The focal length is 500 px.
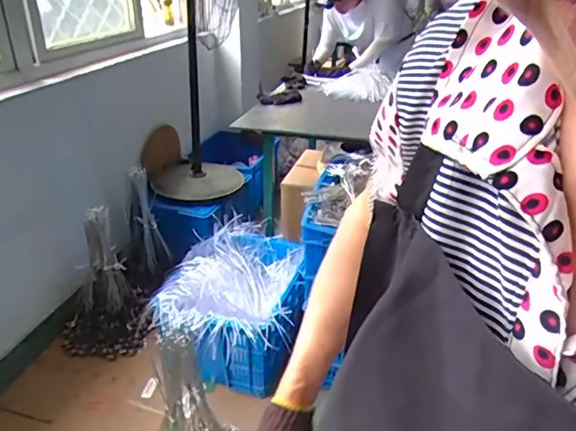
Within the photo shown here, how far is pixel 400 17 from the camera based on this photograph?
2.336 m

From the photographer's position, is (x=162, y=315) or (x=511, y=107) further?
(x=162, y=315)

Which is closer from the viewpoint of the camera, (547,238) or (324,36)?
(547,238)

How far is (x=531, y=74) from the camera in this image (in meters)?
0.192

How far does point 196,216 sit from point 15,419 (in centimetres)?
93.5

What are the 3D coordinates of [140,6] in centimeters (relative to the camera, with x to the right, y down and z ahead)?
(-51.6, -73.1, 175.3)

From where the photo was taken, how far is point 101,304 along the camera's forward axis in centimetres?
187.3

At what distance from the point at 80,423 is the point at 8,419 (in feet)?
0.744

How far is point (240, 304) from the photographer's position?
1.648 meters

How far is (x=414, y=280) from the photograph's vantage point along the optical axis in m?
0.248

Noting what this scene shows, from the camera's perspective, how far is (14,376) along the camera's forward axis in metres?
1.759

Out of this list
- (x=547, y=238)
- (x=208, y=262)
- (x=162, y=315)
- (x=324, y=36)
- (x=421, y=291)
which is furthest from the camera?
(x=324, y=36)

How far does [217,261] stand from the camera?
175.4cm

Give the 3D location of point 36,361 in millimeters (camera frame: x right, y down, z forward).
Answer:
(-906, 528, 1803)

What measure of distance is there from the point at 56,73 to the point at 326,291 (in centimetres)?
150.4

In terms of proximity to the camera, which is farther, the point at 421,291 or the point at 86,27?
the point at 86,27

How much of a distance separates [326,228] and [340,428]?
1075mm

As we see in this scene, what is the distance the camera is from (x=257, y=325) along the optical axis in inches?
60.02

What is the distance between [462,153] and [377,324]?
0.105 metres

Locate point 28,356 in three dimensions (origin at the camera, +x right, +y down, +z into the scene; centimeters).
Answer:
(-94.4, 51.5, 182.0)

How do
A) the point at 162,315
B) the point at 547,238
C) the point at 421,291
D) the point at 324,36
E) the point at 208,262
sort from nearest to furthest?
1. the point at 547,238
2. the point at 421,291
3. the point at 162,315
4. the point at 208,262
5. the point at 324,36

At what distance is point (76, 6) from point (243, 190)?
3.248ft

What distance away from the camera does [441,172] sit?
24.3 cm
